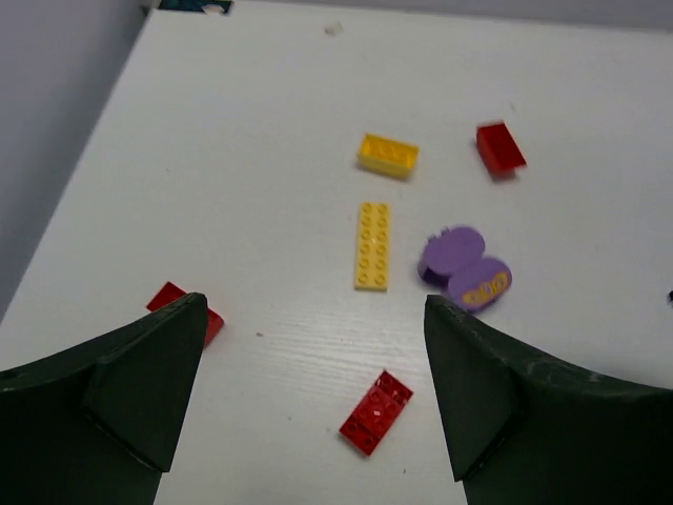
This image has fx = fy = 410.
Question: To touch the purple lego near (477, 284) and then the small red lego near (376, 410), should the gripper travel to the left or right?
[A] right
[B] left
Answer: [B] left

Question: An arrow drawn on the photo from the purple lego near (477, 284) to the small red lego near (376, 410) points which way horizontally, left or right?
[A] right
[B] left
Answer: [B] left

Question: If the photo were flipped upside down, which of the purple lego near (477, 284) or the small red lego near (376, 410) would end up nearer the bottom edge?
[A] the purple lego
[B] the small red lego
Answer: [A] the purple lego

